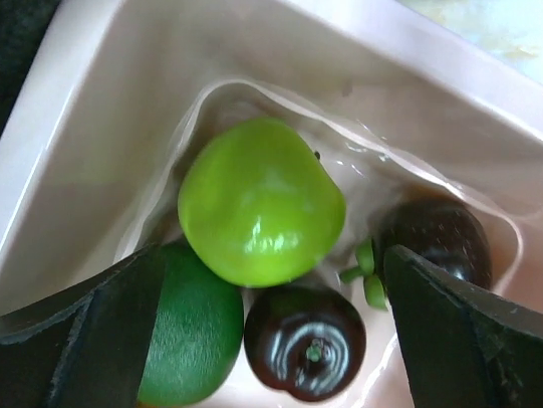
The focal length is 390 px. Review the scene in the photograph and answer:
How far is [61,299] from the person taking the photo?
0.309ft

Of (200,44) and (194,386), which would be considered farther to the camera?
(194,386)

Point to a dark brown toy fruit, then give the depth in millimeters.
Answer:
(308, 341), 185 millimeters

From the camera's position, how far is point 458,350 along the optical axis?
9.0cm

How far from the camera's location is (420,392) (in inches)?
4.49

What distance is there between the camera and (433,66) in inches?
3.33

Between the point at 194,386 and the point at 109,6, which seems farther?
the point at 194,386

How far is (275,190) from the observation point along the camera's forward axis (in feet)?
0.519

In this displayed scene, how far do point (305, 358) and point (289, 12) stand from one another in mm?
152

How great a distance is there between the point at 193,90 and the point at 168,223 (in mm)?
70

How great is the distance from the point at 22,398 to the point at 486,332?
0.088 meters

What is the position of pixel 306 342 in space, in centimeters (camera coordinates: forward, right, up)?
(18.5, 1.7, -6.5)

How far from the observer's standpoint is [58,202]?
0.106 metres

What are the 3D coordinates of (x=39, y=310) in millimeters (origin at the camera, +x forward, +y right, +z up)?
(88, -52, -24)

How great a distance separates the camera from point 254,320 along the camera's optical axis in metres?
0.195

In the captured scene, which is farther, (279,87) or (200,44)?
(279,87)

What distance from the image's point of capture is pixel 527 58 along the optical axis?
22.4cm

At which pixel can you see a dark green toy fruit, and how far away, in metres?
(193, 341), 0.182 metres

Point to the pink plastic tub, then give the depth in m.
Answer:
(97, 115), 0.102 m

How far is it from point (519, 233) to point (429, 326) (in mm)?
119
